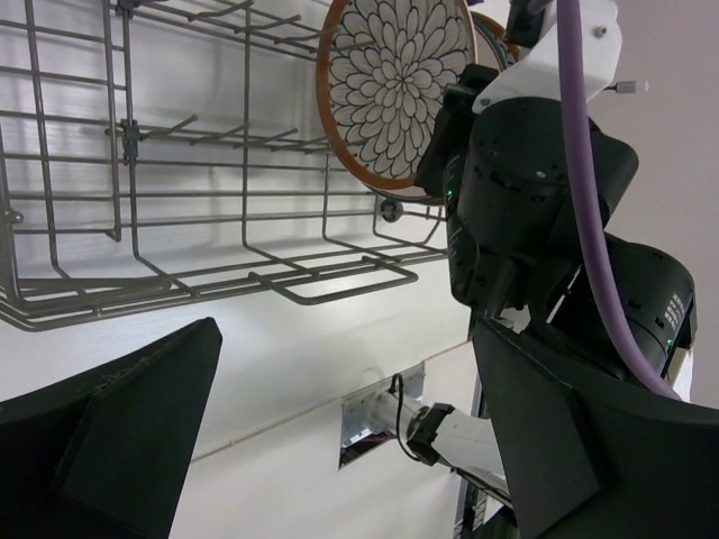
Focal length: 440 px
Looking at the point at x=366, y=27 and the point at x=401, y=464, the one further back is the point at x=401, y=464.
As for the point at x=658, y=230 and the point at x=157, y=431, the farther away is the point at x=658, y=230.
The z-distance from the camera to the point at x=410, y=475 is 87.4 centimeters.
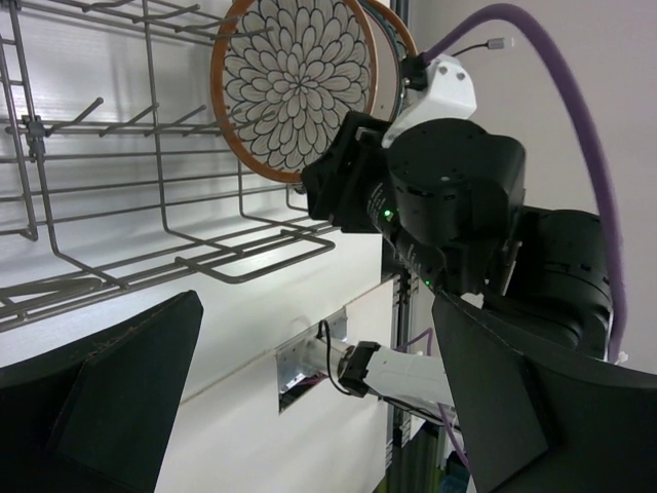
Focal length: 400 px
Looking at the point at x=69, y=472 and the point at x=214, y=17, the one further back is the point at x=214, y=17.
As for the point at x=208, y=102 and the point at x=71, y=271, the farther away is the point at x=208, y=102.
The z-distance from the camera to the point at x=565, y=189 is 85.1 centimeters.
